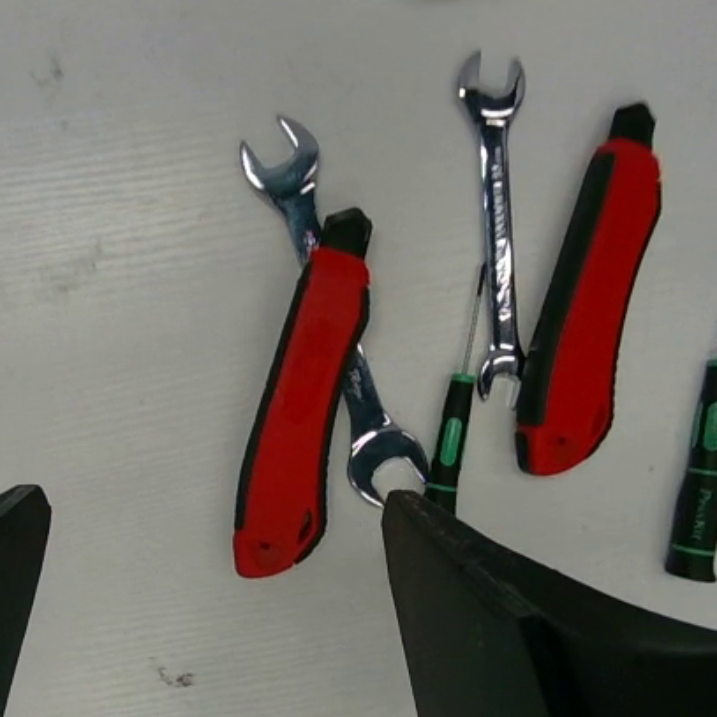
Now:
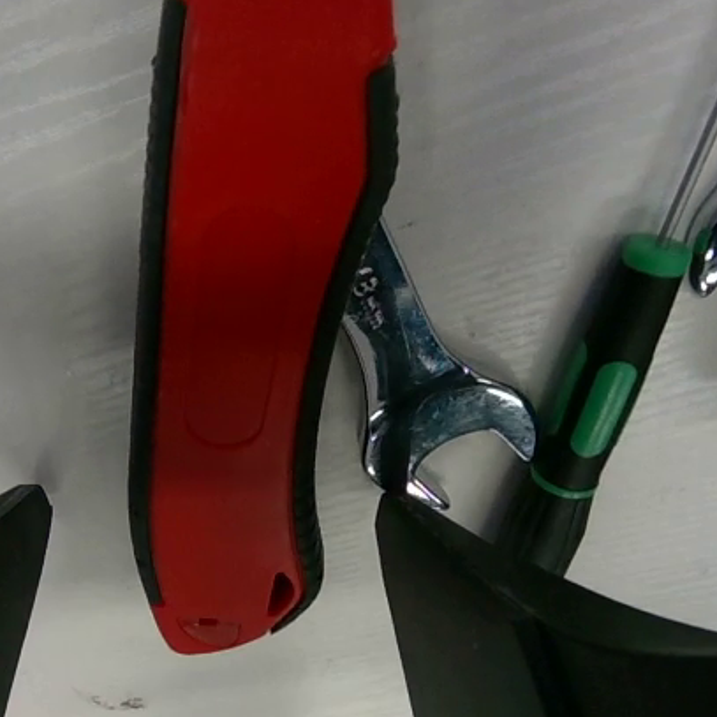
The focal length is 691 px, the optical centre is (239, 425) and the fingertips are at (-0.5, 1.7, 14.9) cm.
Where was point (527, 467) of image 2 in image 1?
[424, 479]
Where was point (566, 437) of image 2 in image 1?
[438, 457]
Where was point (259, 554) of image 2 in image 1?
[300, 494]
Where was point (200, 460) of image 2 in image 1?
[283, 427]
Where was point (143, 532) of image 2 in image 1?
[249, 464]
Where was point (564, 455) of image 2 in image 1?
[438, 468]
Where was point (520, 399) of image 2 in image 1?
[418, 442]
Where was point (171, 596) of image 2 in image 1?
[249, 521]
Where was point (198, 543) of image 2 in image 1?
[273, 481]
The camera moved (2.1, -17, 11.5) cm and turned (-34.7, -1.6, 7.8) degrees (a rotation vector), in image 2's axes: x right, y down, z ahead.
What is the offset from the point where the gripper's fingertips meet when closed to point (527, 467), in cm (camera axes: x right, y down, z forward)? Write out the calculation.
Match in image 1: (424, 479)
Lens distortion: small
With the camera's turn undone = (424, 479) rotated by (34.7, 1.6, -7.8) degrees = (452, -13)
Parallax in y = -13 − 467 = -480 px
Pixels from centre = -13 − 425 = -438 px
Depth = (focal length × move down − pixels from centre × move ahead) ÷ parallax = (691 × (-17) − (-438) × 11.5) ÷ (-480) = (-11747 − (-5037)) ÷ (-480) = -6710 ÷ (-480) = 14.0 cm
Right of the camera = (x − centre x) × depth ÷ focal length = (527 − 239) × 14.0 ÷ 691 = 5.8 cm
Down from the camera = (y − centre y) × depth ÷ focal length = (467 − 425) × 14.0 ÷ 691 = 0.9 cm
From the fingertips = (right, down, depth) − fingertips = (5.8, 0.9, 14.0) − (-0.5, 1.7, 14.9) = (6.3, -0.8, -0.9) cm
Between the fingers? no
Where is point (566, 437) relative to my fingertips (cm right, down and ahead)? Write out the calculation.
Match in image 1: (438, 457)
Lens distortion: small
With the camera's turn undone = (438, 457) rotated by (34.7, 1.6, -7.8) degrees = (471, -47)
Parallax in y = -47 − 437 = -484 px
Pixels from centre = -47 − 425 = -472 px
Depth = (focal length × move down − pixels from centre × move ahead) ÷ parallax = (691 × (-17) − (-472) × 11.5) ÷ (-484) = (-11747 − (-5428)) ÷ (-484) = -6319 ÷ (-484) = 13.1 cm
Right of the camera = (x − centre x) × depth ÷ focal length = (566 − 239) × 13.1 ÷ 691 = 6.2 cm
Down from the camera = (y − centre y) × depth ÷ focal length = (437 − 425) × 13.1 ÷ 691 = 0.2 cm
From the fingertips = (right, down, depth) − fingertips = (6.2, 0.2, 13.1) − (-0.5, 1.7, 14.9) = (6.7, -1.5, -1.8) cm
Between the fingers? no
